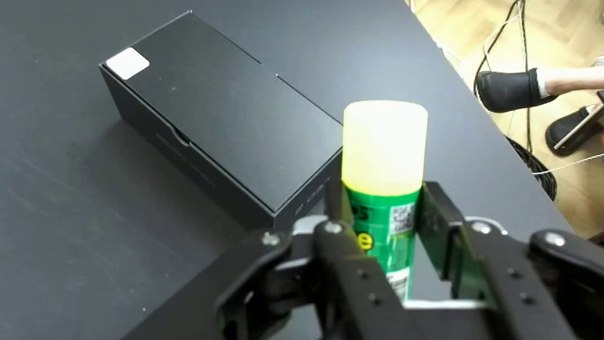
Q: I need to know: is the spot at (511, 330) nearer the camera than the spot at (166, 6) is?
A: Yes
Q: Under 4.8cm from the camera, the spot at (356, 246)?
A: No
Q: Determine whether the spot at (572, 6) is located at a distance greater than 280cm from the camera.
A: No
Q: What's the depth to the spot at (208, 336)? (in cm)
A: 8.7cm
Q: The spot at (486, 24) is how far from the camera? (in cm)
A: 184.1cm
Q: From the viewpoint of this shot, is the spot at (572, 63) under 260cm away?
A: Yes
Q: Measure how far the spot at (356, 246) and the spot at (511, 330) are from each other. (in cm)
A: 4.6cm
